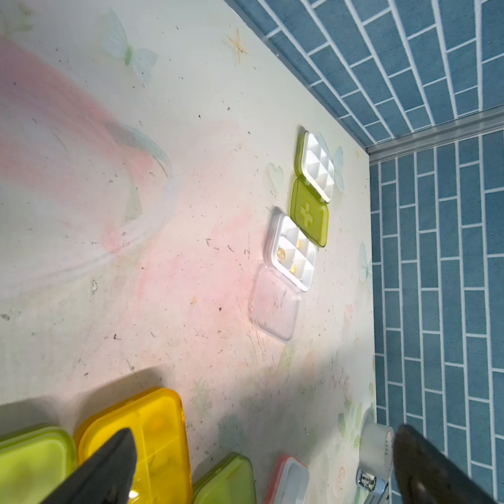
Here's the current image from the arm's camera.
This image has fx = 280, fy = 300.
Along the gripper's pointing direction, how far is the fingertip plane from the green lid seen at (224, 485)? Give it in mm. Use a full sentence. Only counting the approach direction, the green lid seen at (224, 485) is forward of the fingertip plane by 83 mm.
Tell me the horizontal and vertical moves to align the end effector with the green lid seen at (224, 485). Give it in mm. Use a full sentence. To point right at the green lid seen at (224, 485), I need to shift 35 mm to the left and 189 mm down.
